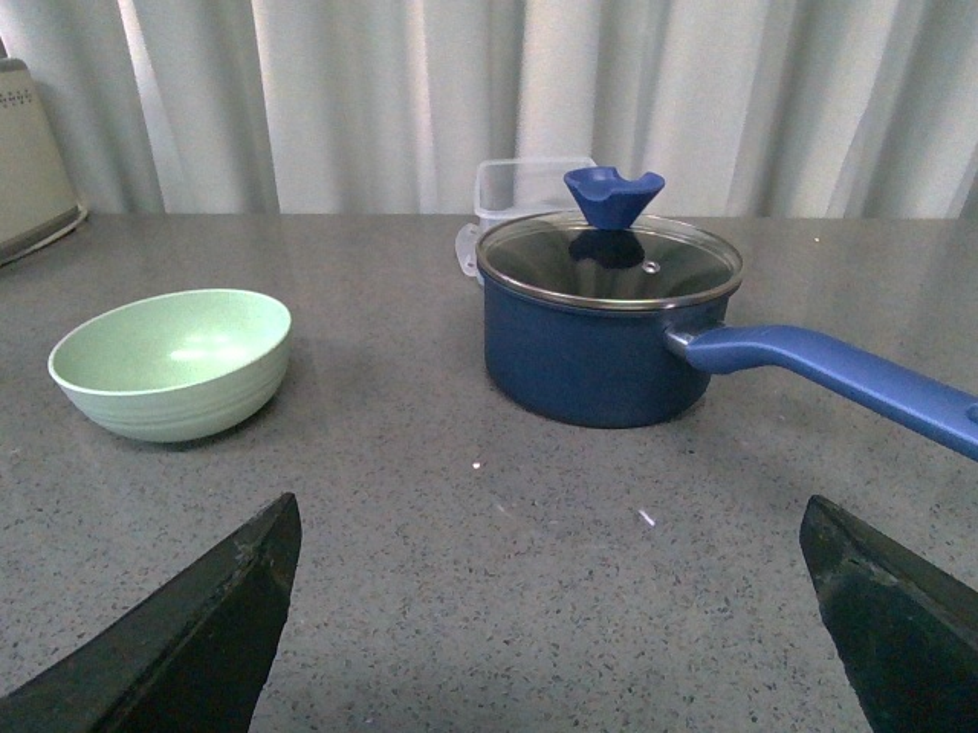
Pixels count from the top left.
In the approach direction, what's the distance between the fingertips and the green bowl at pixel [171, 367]?
A. 20 centimeters
B. 29 centimeters
-> B
Should the jaws be shifted right to match up with the green bowl?
A. No
B. Yes
-> A
